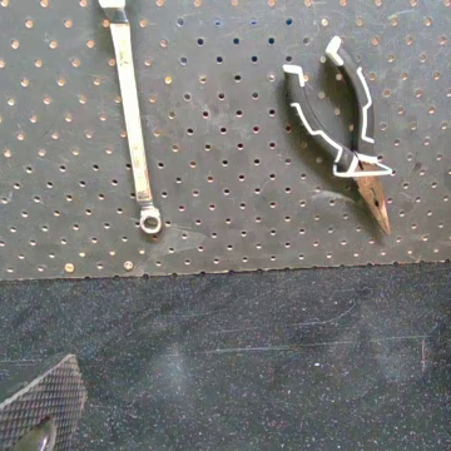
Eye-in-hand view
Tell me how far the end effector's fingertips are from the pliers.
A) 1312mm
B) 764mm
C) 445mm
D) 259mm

D)

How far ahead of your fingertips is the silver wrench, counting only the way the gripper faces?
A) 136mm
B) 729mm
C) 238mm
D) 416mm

C)

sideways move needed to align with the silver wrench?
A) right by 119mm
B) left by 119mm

B)

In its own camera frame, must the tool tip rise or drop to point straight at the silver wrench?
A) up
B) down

A)

